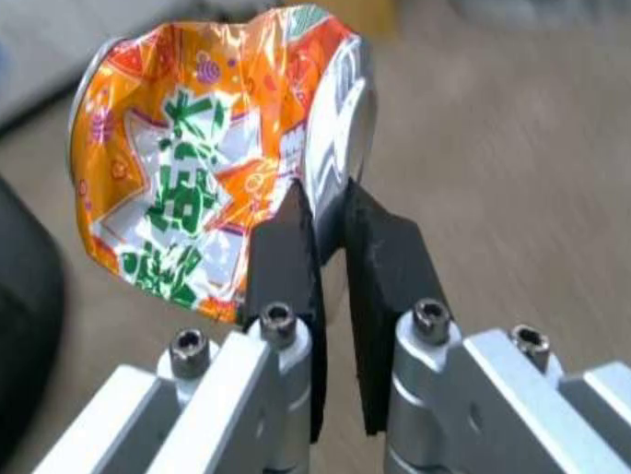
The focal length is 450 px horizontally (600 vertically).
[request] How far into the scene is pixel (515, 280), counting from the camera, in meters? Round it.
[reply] I'd estimate 0.31 m.
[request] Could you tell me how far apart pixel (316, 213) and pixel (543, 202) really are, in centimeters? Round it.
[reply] I'd say 29 cm.
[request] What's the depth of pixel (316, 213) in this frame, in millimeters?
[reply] Pixel (316, 213) sits about 116 mm away.
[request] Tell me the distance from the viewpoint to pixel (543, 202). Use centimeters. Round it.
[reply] 35 cm from the camera.
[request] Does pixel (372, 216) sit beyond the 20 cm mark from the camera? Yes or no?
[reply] no
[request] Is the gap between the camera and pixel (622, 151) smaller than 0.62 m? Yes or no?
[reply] yes
